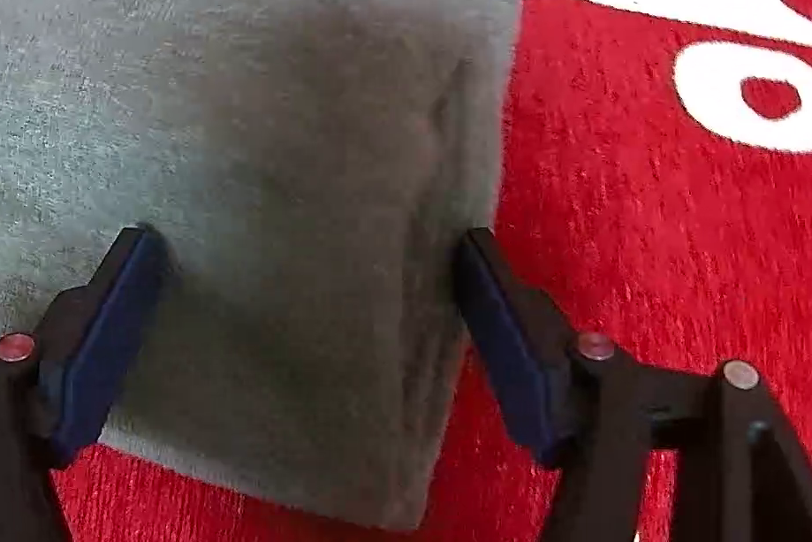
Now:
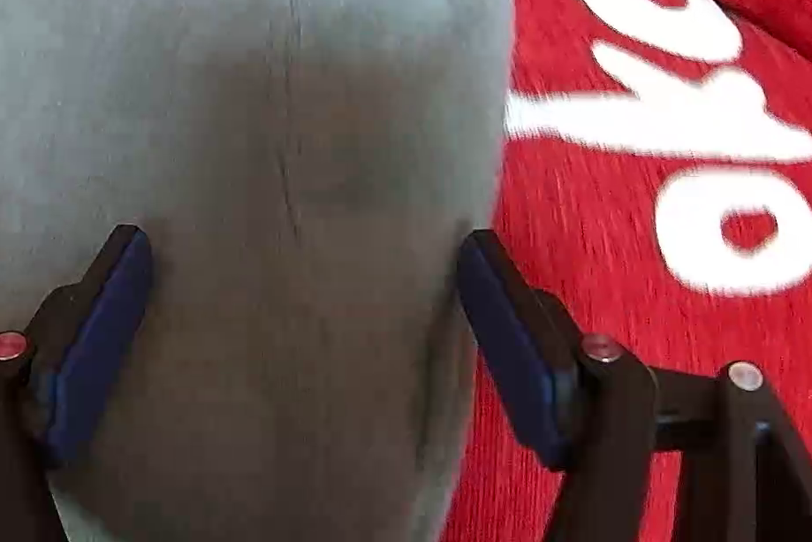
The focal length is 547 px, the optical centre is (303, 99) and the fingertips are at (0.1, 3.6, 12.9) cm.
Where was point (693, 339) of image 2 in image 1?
[718, 182]
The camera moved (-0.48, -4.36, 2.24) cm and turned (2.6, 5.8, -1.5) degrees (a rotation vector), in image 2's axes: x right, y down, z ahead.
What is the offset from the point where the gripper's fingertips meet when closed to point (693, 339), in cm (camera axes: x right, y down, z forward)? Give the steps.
Match in image 1: (718, 182)
Lens distortion: too large to triangulate
Depth by eye: about 14.4 cm
Right of the camera: about 13.9 cm
Down from the camera: about 8.5 cm
Offset = (right, down, depth) - fingertips = (13.9, 8.5, 14.4) - (0.1, 3.6, 12.9) = (13.8, 4.9, 1.5) cm
If I closed now, would that point be between the fingertips? no
